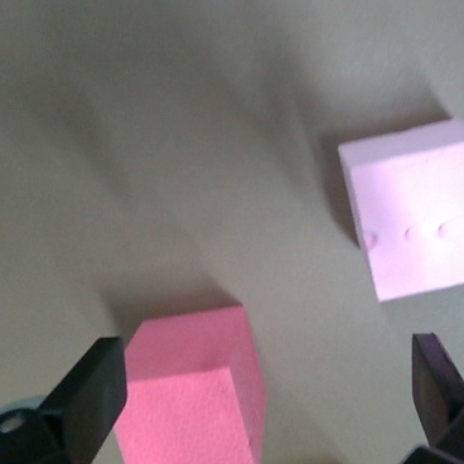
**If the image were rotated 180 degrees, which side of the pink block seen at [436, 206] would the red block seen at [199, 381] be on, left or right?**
right

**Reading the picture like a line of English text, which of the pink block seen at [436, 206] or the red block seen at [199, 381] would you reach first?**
the red block

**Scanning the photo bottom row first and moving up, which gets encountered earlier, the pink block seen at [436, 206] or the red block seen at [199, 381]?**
the red block

